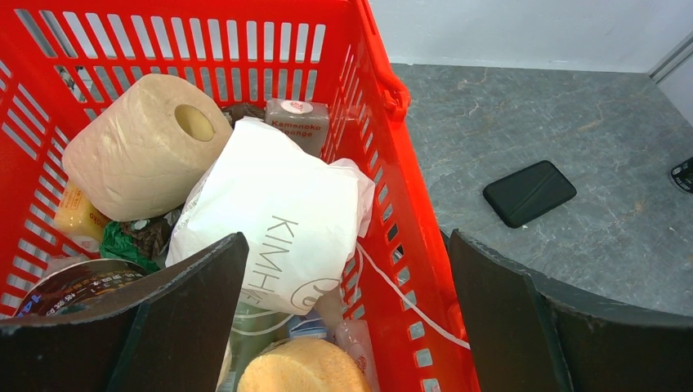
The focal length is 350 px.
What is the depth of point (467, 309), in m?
0.127
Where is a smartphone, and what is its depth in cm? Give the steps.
Pixel: (535, 189)
Edges: (518, 171), (541, 214)
Span in pixels = √((541 − 518)² + (214 − 171)²) = 49 px
Real span ≈ 7.5 cm
Distance from the camera = focal length × real span / span in pixels = 350 × 7.5 / 49 = 53.6 cm
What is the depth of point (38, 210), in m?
0.320
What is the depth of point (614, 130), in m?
0.672
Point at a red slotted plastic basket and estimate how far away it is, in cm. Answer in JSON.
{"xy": [258, 49], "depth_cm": 33.9}
